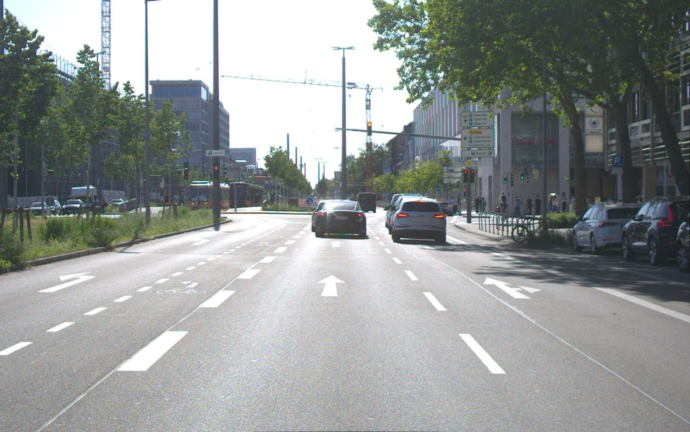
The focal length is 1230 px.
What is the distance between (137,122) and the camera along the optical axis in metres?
48.8

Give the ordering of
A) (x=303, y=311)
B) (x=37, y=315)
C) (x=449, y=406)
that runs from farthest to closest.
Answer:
(x=303, y=311) > (x=37, y=315) > (x=449, y=406)

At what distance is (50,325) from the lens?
13487 millimetres

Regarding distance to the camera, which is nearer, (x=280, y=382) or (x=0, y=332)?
(x=280, y=382)

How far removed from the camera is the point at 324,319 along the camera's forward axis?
1474 cm

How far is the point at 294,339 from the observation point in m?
12.7

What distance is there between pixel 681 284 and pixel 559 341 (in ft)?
30.6

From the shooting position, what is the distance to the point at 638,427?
318 inches

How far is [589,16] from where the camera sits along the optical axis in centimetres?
3004

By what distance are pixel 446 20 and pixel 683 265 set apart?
2061 centimetres

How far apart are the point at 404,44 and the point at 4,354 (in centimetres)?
4278

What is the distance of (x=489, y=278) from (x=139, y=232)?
1814 centimetres

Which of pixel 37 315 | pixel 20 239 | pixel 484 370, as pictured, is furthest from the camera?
pixel 20 239

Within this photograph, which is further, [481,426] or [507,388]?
[507,388]

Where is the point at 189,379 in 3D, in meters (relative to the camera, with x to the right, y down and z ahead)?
(-1.23, 1.33, 9.86)

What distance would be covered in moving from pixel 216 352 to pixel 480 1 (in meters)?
27.1

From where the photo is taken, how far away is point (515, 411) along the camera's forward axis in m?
8.69

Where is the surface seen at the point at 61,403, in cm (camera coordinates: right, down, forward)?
(-199, 135, 870)

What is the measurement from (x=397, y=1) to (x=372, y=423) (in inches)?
1800

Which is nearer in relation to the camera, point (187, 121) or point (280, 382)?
point (280, 382)

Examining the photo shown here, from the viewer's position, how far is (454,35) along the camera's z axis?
44.8 meters

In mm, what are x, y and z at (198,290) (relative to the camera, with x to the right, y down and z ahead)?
(-2205, 1193, 18780)

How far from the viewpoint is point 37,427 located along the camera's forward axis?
308 inches
